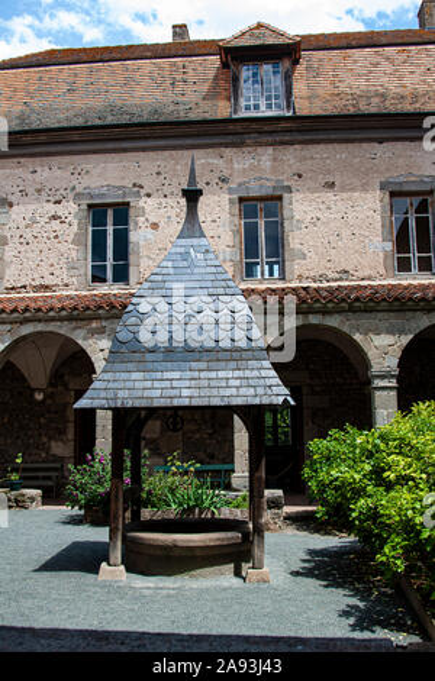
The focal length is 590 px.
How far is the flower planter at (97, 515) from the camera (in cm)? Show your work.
Opposite edges: (83, 516), (108, 516)
Real size ≈ 36.1 cm
Apparent size = 108 − 83 = 25 px
Depth = focal length × real size ÷ apparent size = 590 × 36.1 ÷ 25 = 852.0 cm
